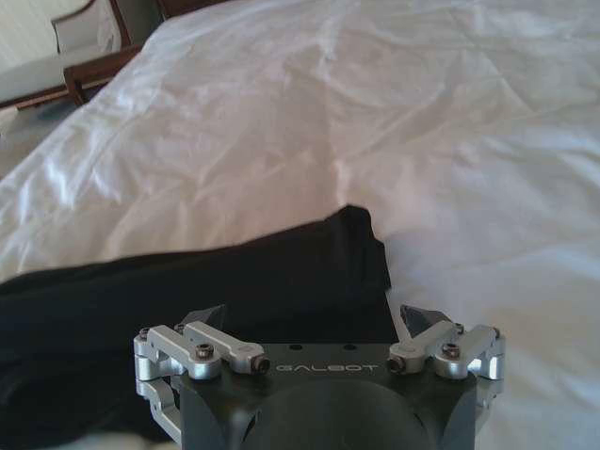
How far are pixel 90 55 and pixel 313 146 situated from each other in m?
3.171

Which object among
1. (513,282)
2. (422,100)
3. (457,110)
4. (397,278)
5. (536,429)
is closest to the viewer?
(536,429)

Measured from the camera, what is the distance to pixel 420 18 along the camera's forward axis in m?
0.726

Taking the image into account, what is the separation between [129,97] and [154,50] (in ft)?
1.388

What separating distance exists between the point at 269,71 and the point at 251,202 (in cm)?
40.7

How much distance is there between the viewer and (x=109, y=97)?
994 millimetres

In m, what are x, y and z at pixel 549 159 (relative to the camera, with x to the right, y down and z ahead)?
(0.233, -0.061, 0.344)

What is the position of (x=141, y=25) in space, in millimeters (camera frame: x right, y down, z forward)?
(-1227, -1546, 2841)

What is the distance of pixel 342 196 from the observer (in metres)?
0.415

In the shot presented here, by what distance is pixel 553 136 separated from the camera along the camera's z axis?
36.4 cm

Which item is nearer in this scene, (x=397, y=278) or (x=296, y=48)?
(x=397, y=278)

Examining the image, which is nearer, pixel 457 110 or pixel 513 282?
pixel 513 282

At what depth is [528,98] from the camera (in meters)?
0.455

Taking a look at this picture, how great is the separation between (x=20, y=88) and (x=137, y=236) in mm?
3530

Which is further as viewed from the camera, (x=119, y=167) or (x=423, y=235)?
(x=119, y=167)

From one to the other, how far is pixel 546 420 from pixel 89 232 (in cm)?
50.0

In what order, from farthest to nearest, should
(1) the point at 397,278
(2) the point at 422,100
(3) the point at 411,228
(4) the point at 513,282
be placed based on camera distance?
1. (2) the point at 422,100
2. (3) the point at 411,228
3. (1) the point at 397,278
4. (4) the point at 513,282

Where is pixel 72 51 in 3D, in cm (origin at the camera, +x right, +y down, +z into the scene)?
(-202.2, -155.0, 325.4)

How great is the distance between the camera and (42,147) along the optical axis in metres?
0.812

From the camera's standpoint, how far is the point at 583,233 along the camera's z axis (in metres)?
0.284

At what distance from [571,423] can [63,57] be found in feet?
13.100

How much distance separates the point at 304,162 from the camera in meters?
0.495

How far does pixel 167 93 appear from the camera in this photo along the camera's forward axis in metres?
0.804
